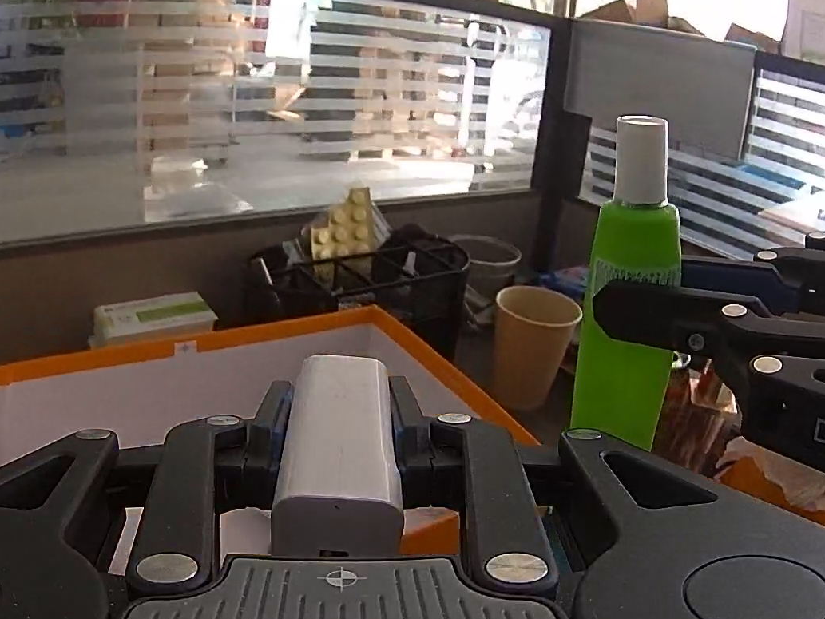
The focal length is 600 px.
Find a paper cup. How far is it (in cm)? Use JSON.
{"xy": [531, 355], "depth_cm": 47.8}
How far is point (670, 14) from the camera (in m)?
3.33
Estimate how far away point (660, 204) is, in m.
0.17
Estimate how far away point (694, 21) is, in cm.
335.4
